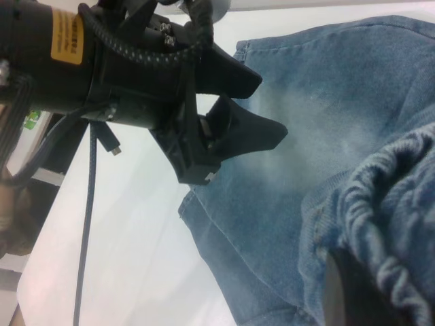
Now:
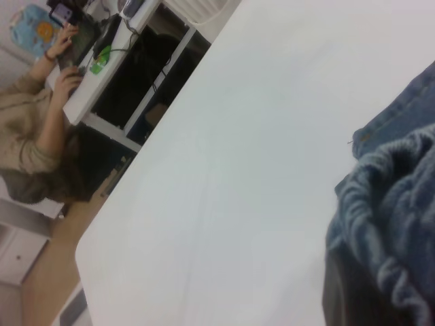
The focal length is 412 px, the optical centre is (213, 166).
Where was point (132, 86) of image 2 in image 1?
[67, 134]
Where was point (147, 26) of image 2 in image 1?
hidden
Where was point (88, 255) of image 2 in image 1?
[27, 292]
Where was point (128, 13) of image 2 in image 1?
hidden
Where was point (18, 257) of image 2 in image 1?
out of view
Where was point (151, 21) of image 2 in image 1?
hidden
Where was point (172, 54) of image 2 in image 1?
hidden
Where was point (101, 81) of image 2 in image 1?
[36, 135]
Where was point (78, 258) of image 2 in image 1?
[20, 296]
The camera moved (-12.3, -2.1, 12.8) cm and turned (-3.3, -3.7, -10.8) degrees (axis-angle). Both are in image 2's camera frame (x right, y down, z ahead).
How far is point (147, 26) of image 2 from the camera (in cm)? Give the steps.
In image 1: hidden, so can't triangulate
Depth ≈ 144.5 cm
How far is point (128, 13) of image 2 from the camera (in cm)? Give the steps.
In image 1: hidden, so can't triangulate
Depth ≈ 141.0 cm
